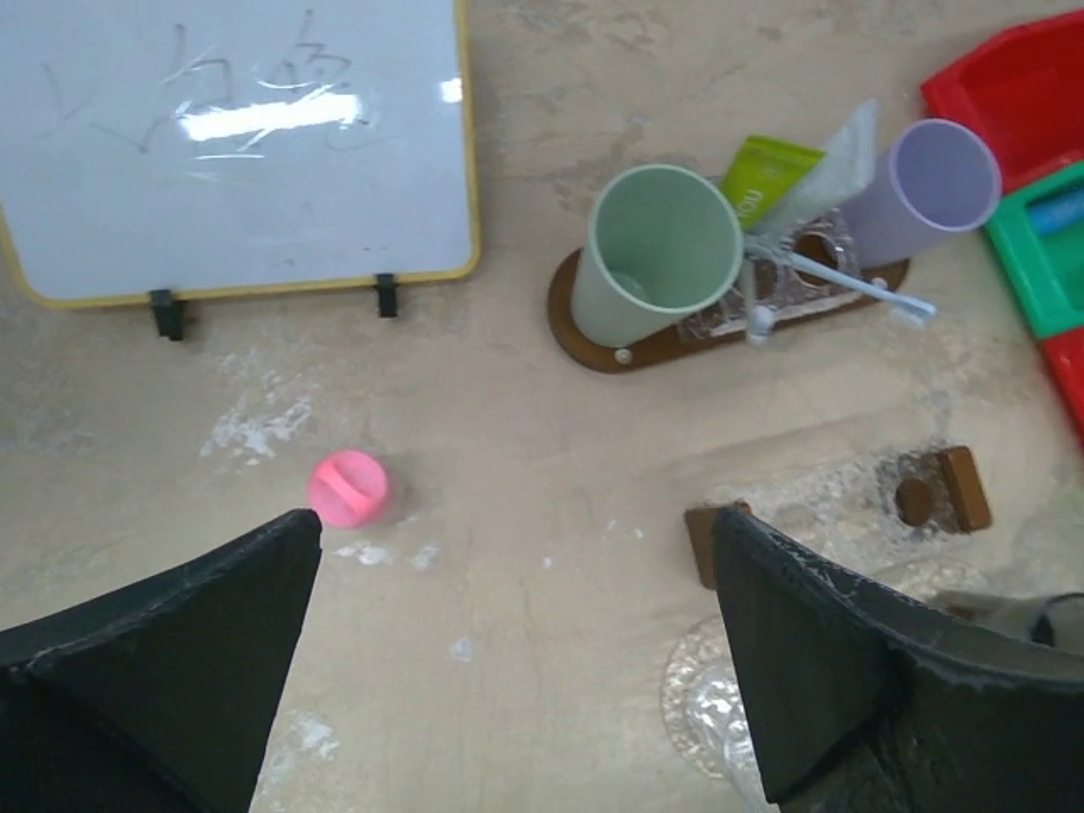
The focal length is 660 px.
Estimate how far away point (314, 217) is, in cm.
44.1
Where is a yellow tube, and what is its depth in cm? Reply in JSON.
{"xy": [769, 165], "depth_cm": 37.3}
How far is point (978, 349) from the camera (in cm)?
56.1
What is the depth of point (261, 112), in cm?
41.0
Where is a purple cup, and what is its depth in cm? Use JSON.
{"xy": [935, 190], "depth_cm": 46.6}
